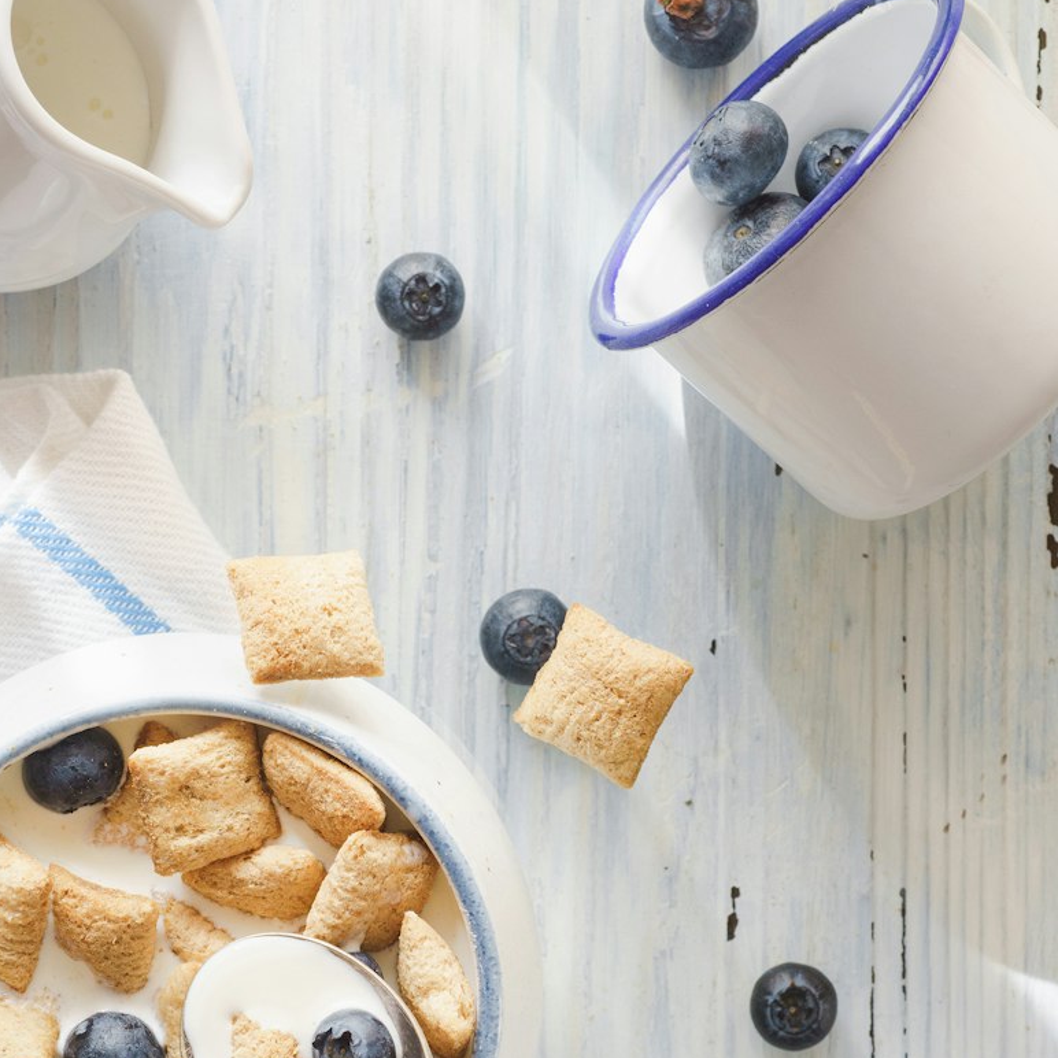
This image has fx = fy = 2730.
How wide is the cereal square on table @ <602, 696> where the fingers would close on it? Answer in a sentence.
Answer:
Measured across, the cereal square on table @ <602, 696> comes to 2.5 cm.
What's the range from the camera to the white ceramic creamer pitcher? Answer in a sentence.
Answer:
Relative to the camera, the white ceramic creamer pitcher sits at a depth of 44.0 cm.
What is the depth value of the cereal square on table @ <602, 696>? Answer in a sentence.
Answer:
Along the camera's viewing axis, the cereal square on table @ <602, 696> is 48.0 cm out.
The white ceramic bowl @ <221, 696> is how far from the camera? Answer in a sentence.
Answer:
From the lens, the white ceramic bowl @ <221, 696> is about 44.2 cm away.
